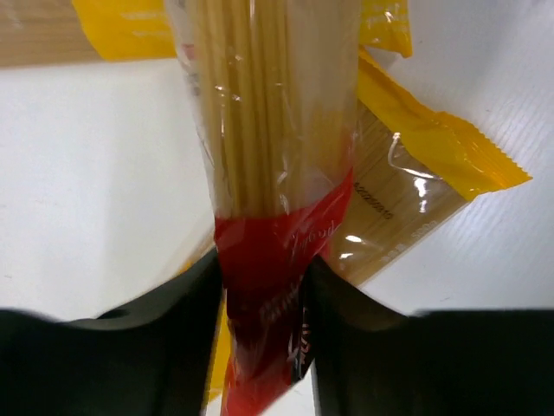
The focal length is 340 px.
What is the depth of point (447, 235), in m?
0.18
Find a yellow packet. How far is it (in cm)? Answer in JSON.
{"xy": [385, 23], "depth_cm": 13.2}
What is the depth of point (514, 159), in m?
0.16
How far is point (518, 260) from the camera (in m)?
0.18
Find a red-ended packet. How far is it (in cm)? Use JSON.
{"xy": [270, 65], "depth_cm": 10.7}
